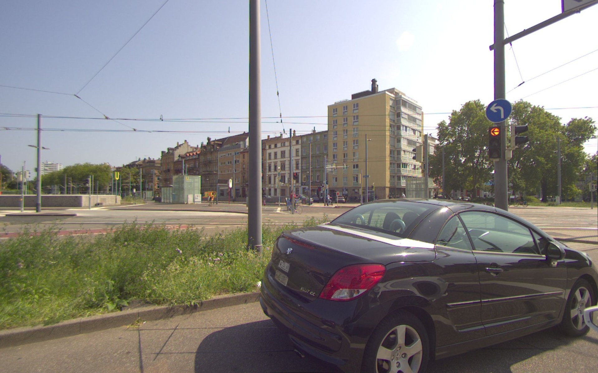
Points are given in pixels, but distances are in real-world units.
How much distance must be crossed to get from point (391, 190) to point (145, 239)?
217 feet

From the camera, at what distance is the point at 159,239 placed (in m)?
6.17

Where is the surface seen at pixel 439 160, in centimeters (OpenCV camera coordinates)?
(2885, -561, 6402)

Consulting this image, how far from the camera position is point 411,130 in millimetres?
72515

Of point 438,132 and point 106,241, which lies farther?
point 438,132

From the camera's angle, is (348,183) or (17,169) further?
(348,183)

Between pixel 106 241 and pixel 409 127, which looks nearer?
pixel 106 241

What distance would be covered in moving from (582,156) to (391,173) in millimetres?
36473

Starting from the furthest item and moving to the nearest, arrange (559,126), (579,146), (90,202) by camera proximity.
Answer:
(559,126)
(579,146)
(90,202)

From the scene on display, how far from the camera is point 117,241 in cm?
600

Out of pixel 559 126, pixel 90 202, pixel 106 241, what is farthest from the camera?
pixel 559 126

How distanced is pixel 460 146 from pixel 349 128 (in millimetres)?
23431

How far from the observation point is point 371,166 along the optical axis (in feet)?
220

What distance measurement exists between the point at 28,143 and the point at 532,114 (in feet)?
248

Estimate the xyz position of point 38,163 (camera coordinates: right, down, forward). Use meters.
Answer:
(-19.89, -1.82, 23.17)

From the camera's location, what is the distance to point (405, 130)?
229 ft

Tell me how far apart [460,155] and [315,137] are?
110 feet

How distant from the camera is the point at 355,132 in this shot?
70.5m

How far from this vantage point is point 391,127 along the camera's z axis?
68123mm

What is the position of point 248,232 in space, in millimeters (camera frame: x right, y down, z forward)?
(-1074, 849, 6198)

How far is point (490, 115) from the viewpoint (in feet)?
26.6

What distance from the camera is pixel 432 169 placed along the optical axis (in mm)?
61832

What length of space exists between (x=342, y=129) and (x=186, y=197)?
4078 centimetres
